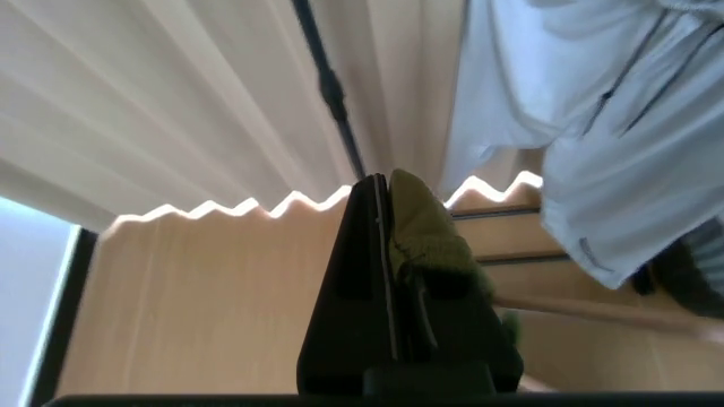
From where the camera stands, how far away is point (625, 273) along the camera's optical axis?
79.3 cm

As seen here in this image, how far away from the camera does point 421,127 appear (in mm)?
953

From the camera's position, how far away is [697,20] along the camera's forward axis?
374mm

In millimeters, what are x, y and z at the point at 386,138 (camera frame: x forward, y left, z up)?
(1035, -81, 184)

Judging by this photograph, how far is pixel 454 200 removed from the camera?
1285 millimetres

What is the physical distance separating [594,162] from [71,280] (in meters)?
1.761

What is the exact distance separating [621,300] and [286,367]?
3.419ft

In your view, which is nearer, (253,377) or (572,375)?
(572,375)

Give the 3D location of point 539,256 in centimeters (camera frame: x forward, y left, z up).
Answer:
(116.9, -57.6, -16.3)

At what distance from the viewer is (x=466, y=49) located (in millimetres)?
610

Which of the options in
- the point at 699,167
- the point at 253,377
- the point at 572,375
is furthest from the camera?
the point at 253,377

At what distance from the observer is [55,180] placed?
3.918 ft

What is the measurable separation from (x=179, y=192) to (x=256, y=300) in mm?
462

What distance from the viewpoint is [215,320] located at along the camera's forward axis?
52.29 inches

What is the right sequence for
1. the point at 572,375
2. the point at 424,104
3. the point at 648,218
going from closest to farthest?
the point at 648,218 → the point at 424,104 → the point at 572,375

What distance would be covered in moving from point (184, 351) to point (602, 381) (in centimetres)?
131.1

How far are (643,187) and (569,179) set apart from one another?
0.118m

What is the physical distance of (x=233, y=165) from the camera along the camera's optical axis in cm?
110.4

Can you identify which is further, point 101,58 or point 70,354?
point 70,354

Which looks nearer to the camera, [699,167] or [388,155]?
[699,167]

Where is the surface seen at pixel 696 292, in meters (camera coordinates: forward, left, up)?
(0.945, -0.872, -0.225)

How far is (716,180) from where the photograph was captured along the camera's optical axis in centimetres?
47.1

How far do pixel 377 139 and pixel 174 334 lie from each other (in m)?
1.018
